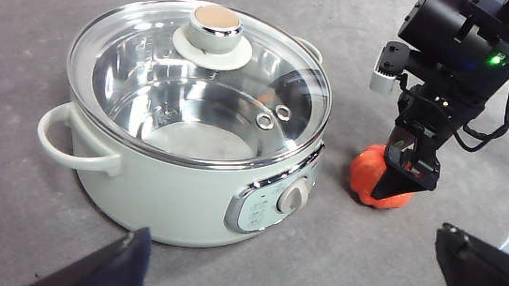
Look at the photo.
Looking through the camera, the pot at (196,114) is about 523 millimeters away.
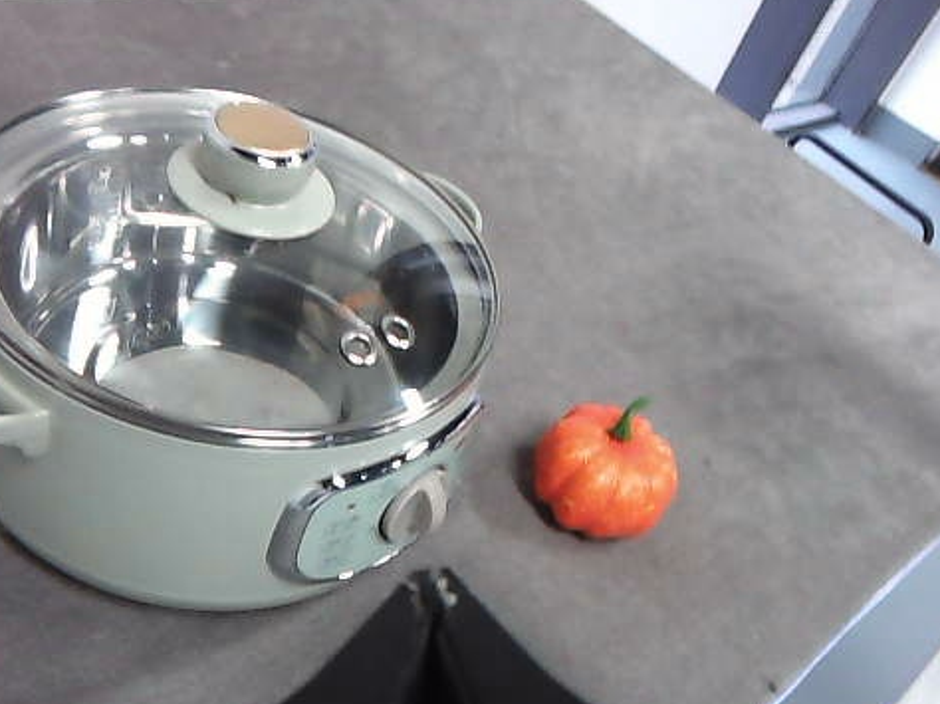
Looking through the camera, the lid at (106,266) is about 450 millimeters away.
